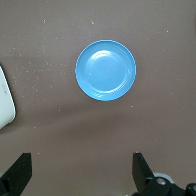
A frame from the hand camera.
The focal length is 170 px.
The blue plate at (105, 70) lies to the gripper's right.
